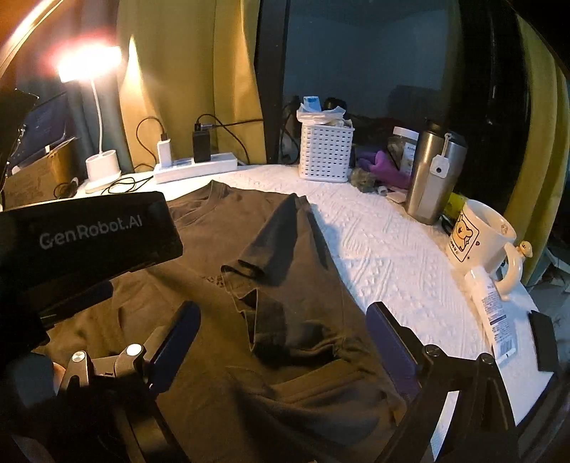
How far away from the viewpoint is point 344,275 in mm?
224

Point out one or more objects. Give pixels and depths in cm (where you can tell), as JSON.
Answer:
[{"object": "steel tumbler", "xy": [433, 178], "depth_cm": 25.5}, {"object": "white textured table cover", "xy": [384, 256], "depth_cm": 24.9}, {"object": "white perforated basket", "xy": [326, 152], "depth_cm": 38.6}, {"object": "bear mug", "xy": [477, 238]}, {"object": "power strip", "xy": [196, 167], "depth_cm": 41.3}, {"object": "tube", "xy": [493, 317]}]

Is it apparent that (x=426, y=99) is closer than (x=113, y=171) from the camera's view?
No

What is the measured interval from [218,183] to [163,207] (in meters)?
0.287

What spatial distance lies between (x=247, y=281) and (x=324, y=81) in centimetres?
49.1

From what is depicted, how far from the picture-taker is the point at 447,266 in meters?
0.234

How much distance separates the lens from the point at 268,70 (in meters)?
0.377

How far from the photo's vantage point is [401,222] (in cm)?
31.2

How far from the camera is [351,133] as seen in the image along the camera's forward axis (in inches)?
14.10

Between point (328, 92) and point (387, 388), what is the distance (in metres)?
0.568

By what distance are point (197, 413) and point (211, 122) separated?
494 millimetres

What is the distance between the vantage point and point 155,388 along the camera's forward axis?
5.5 centimetres

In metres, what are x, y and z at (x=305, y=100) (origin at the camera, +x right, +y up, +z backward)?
(0.040, 0.271, -0.350)

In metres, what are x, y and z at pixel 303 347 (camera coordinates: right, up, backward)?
(0.014, -0.075, -0.147)

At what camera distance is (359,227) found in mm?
296

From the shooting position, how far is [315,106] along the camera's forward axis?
1.145 ft

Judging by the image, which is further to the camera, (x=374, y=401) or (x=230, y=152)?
(x=230, y=152)
